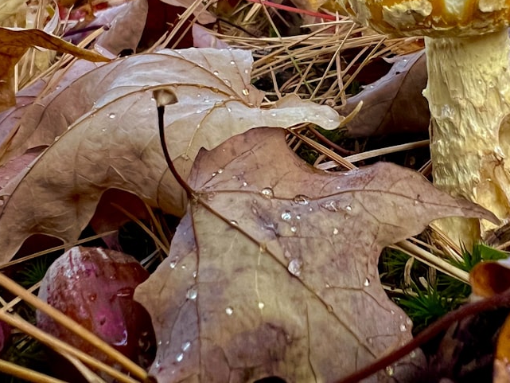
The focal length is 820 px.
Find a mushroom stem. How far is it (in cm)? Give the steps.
Position in the image: (479, 129)
Edge pixels: (465, 37), (477, 239)
Span in pixels = sqrt((477 - 465)**2 + (239 - 37)**2) = 202 px
Physical span ~ 5.0 cm
Depth = focal length * physical span / span in pixels = 820 * 5.0 / 202 = 20.3 cm
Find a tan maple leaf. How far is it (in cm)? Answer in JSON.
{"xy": [123, 141], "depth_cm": 17.5}
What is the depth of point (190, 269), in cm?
15.0
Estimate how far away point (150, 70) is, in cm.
20.0
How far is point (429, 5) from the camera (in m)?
0.17
